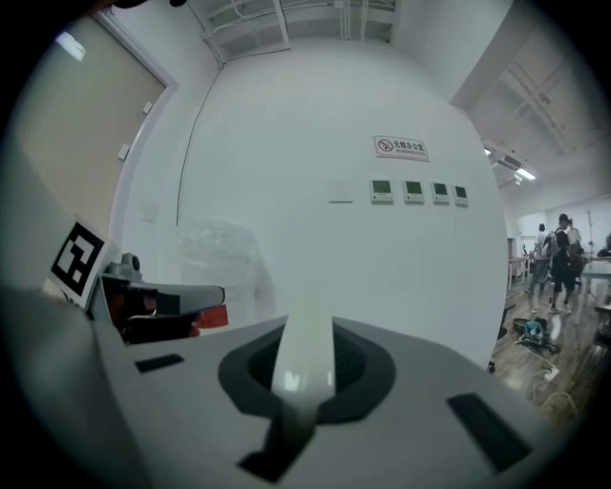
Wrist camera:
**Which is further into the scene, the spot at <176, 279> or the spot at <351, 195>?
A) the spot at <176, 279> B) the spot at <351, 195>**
B) the spot at <351, 195>

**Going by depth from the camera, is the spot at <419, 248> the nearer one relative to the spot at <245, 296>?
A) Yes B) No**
B) No

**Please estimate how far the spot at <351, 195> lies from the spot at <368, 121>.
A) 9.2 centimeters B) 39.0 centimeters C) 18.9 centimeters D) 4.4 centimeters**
B) 39.0 centimeters

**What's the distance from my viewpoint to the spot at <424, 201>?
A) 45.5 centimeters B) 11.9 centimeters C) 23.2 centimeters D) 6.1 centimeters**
A) 45.5 centimeters

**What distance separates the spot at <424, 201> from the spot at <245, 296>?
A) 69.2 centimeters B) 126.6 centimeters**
A) 69.2 centimeters

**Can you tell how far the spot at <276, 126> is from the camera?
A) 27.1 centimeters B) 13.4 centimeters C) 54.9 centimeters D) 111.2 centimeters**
C) 54.9 centimeters

